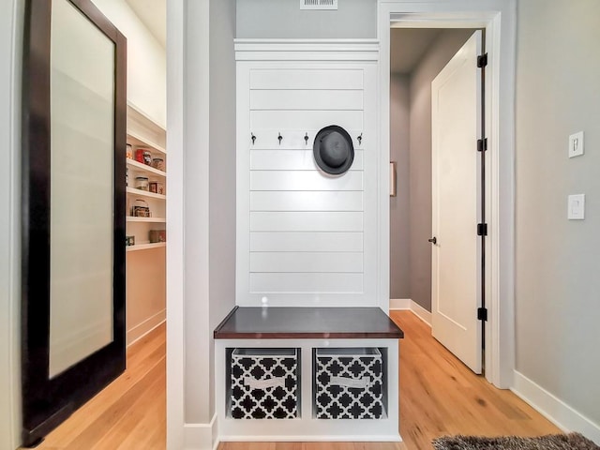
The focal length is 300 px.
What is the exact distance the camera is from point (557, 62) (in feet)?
5.55

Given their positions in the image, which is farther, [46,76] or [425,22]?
[425,22]

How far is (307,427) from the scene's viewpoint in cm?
155

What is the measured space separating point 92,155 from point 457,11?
251cm

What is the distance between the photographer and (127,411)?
1.77 metres

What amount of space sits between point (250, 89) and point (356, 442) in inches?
84.7

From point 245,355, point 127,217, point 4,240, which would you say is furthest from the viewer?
point 127,217

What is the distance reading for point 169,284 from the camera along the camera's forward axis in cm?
140

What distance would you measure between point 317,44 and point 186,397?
2.18 m

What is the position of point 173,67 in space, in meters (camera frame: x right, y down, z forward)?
(-0.59, -0.74, 1.40)

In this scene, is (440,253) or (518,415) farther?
(440,253)

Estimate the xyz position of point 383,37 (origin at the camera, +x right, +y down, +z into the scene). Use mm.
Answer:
(547, -1225, 1961)

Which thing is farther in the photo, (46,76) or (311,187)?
(311,187)

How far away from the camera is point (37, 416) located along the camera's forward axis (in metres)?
1.35

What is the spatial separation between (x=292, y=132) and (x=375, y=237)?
89cm

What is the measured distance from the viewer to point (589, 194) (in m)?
1.50

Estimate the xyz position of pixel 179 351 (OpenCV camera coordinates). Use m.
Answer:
(-0.57, 0.59, 1.42)

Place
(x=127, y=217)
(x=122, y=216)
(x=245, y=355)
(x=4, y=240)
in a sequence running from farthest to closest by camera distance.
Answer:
(x=127, y=217), (x=122, y=216), (x=245, y=355), (x=4, y=240)

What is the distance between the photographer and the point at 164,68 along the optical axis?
3236mm

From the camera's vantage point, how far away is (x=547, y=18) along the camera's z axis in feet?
5.80

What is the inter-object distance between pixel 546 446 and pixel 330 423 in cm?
103

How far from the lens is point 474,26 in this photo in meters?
2.12

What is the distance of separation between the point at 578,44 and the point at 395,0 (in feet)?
3.53
